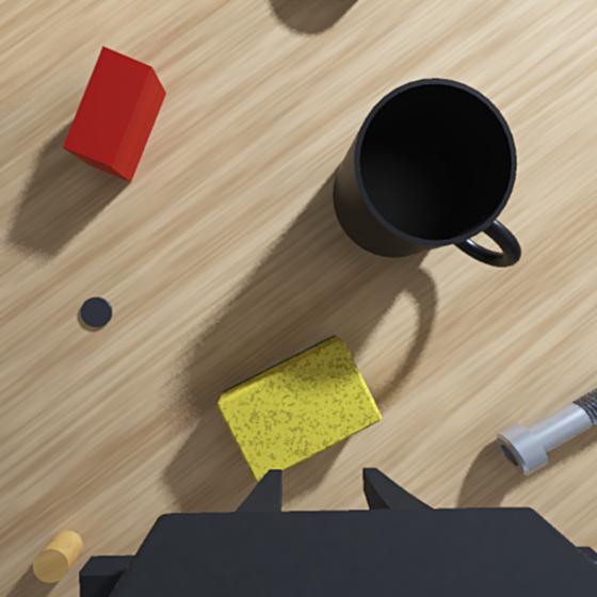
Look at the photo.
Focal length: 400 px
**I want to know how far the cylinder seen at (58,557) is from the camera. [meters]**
~0.262 meters

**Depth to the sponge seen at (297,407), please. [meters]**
~0.259 meters

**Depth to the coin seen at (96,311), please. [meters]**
~0.278 meters

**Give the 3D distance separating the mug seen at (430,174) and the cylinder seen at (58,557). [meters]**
~0.362 meters

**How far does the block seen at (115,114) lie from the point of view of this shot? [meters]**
~0.245 meters

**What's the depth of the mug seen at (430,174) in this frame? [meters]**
~0.289 meters

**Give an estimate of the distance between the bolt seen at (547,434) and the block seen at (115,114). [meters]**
~0.353 meters

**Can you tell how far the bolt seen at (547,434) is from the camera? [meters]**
~0.277 meters

